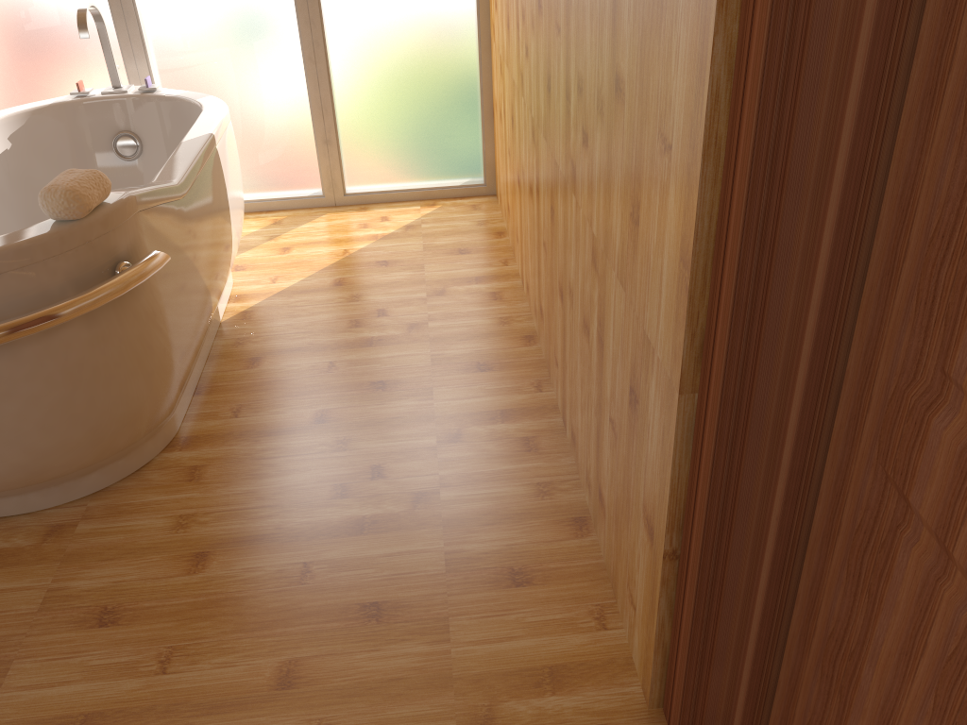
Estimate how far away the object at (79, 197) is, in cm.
168.4
